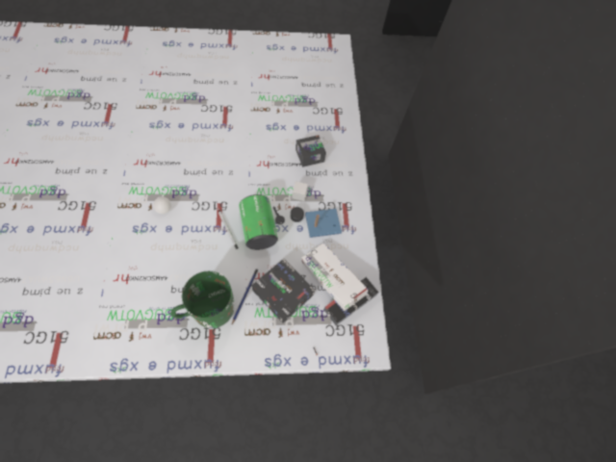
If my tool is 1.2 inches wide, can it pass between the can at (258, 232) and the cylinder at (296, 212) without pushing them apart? Yes.
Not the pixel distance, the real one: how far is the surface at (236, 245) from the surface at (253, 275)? 3.3 inches.
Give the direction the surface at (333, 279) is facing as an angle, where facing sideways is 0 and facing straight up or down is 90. 78 deg.
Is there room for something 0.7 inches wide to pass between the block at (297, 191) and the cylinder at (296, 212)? Yes.
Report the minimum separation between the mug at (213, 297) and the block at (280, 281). 1.7 inches.
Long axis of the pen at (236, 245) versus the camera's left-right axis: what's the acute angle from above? 63 deg.
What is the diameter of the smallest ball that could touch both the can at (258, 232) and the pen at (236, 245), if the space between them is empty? 1.0 inches.
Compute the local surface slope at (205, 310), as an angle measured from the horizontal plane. 0 deg.
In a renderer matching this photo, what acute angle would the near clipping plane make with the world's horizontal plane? 26 deg.
